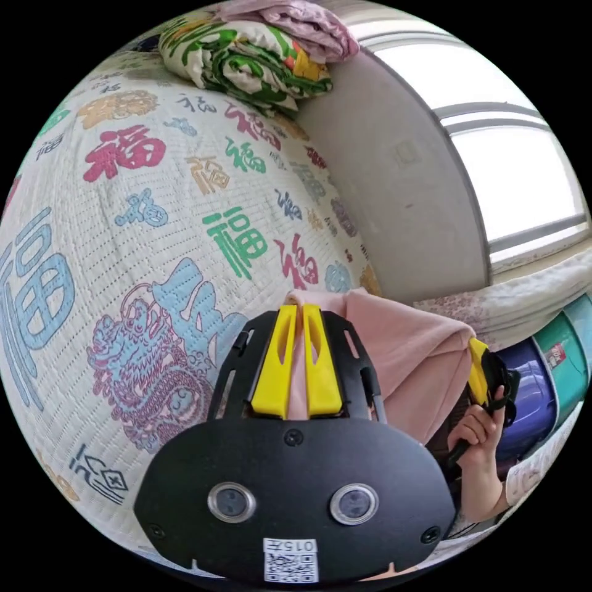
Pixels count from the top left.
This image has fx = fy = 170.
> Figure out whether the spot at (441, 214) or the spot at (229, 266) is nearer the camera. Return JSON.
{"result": "spot at (229, 266)"}
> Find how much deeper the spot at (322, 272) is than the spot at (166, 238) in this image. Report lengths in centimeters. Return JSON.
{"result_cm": 20.7}
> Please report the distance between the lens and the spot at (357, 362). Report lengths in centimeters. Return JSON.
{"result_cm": 7.7}
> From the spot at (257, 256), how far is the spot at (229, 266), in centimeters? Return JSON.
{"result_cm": 4.5}
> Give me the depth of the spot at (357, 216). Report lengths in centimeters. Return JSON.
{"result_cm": 58.2}
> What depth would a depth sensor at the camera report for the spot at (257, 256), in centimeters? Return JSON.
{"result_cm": 20.4}
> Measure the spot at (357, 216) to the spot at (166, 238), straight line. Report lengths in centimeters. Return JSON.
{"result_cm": 63.0}
